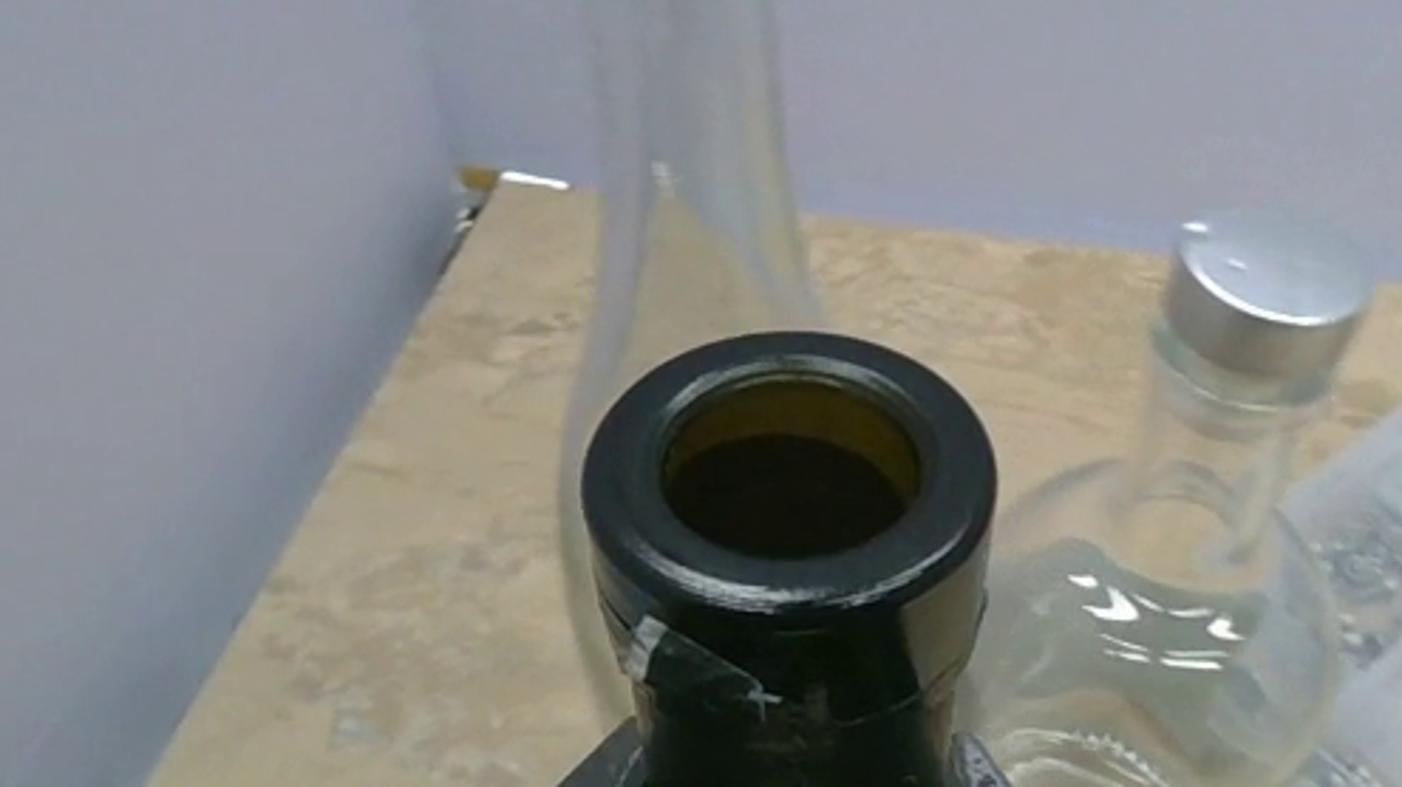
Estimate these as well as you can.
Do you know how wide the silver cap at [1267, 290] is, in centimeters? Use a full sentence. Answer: The silver cap at [1267, 290] measures 3.1 cm across.
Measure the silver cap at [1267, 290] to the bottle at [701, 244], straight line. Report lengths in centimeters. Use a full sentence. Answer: The segment joining the silver cap at [1267, 290] and the bottle at [701, 244] has a length of 9.9 cm.
